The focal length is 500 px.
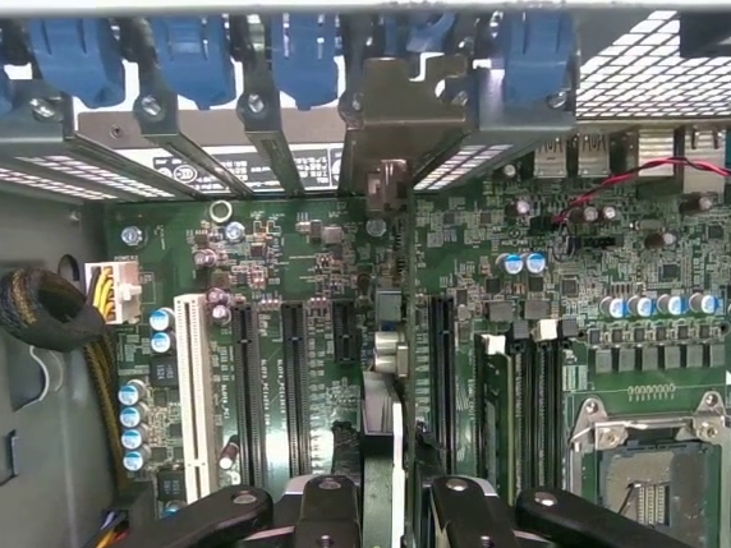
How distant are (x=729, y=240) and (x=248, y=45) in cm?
22.5

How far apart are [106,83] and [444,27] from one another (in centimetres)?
6.1

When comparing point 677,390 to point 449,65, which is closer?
point 449,65

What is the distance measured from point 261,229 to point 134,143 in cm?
9.5

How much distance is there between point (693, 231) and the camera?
222 millimetres

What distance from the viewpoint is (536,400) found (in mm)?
217

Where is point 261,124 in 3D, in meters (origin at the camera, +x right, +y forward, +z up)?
(-0.021, 0.102, 0.030)

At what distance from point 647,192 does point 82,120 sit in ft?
0.679

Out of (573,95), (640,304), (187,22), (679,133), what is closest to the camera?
(187,22)

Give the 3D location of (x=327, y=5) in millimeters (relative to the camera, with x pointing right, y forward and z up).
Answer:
(-5, 63, 33)

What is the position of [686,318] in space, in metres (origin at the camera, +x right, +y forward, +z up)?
(0.143, 0.223, -0.020)

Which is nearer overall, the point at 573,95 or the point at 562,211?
the point at 573,95

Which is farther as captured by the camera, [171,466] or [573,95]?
[171,466]

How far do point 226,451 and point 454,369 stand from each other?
10.1cm

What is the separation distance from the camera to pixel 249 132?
0.338 ft

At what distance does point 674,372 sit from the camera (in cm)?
22.3

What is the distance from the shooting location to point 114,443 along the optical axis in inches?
8.08

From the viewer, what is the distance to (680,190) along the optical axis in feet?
0.631

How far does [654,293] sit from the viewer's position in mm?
221

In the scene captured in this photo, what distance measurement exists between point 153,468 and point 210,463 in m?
0.028

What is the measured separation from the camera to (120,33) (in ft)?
0.301

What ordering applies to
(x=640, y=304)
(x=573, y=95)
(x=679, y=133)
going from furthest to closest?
1. (x=640, y=304)
2. (x=679, y=133)
3. (x=573, y=95)

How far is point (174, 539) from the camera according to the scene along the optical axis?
83 mm
